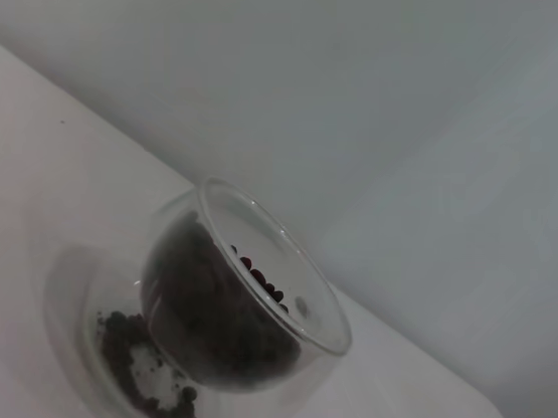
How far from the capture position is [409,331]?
0.737 metres

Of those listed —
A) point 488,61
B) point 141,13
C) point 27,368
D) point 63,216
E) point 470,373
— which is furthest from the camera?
point 470,373

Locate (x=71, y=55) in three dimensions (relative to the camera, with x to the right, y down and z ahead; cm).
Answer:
(-13.4, -9.9, 39.6)

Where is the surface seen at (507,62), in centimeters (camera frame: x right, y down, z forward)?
(18.9, -12.1, 51.5)

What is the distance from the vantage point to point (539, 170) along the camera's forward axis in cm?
61.4

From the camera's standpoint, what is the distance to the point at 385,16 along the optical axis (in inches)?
17.70

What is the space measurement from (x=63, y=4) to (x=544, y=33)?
37.0 centimetres

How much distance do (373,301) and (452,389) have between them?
164 millimetres

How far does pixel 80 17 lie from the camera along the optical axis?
0.382 m

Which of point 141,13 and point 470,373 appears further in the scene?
point 470,373

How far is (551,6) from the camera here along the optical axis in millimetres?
488

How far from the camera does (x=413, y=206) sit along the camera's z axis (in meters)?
0.602

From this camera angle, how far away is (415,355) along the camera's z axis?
27.60 inches

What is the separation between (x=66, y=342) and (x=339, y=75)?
0.308 m

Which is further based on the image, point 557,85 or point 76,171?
point 557,85

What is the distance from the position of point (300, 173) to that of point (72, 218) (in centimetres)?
25.7

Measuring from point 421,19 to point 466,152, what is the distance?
157 millimetres

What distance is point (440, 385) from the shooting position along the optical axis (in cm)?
70.9

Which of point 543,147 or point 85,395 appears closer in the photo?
point 85,395

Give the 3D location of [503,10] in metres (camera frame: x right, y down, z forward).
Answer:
(0.172, -0.153, 0.477)

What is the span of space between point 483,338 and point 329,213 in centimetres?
34.7

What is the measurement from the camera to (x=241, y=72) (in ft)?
1.453

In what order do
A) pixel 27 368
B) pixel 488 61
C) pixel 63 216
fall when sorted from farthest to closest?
1. pixel 488 61
2. pixel 63 216
3. pixel 27 368
